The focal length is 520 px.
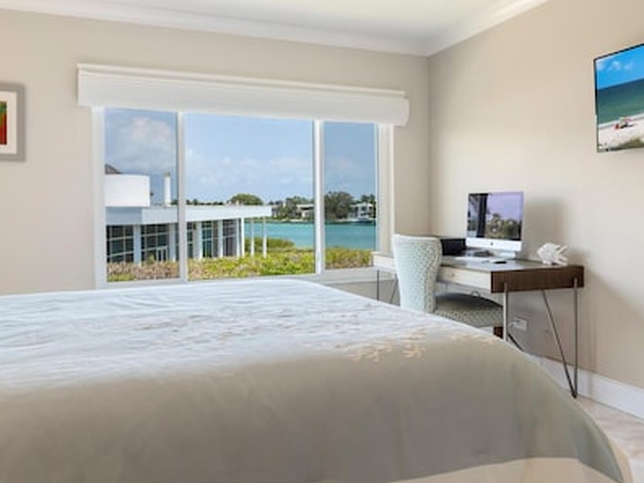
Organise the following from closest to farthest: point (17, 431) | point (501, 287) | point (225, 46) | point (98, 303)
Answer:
point (17, 431)
point (98, 303)
point (501, 287)
point (225, 46)

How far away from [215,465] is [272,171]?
10.8ft

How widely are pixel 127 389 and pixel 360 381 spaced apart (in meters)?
0.53

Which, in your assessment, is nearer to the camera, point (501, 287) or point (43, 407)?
point (43, 407)

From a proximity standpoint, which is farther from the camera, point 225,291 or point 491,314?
point 491,314

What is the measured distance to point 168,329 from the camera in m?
1.55

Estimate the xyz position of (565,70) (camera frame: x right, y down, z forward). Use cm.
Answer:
(150, -107, 339)

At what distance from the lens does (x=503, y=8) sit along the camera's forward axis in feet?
12.2

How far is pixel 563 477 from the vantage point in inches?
55.4

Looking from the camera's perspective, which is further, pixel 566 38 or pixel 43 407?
pixel 566 38

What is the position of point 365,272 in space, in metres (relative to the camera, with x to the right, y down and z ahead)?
(0.34, 0.26, 4.52)

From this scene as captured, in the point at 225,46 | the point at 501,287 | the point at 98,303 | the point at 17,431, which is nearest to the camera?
the point at 17,431

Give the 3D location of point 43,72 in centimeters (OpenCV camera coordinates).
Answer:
(-185, -112, 326)

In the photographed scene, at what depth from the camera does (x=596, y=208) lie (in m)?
3.26

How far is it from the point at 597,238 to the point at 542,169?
59cm

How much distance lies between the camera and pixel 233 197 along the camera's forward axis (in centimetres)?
405

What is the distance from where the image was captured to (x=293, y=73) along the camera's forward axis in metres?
4.06

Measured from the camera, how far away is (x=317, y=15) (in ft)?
12.4

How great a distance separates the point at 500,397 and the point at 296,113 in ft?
10.1

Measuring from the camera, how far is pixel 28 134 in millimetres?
3248

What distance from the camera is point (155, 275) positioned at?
3785 mm

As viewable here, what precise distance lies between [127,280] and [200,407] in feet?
9.29

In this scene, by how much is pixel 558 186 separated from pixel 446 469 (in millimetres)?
2644
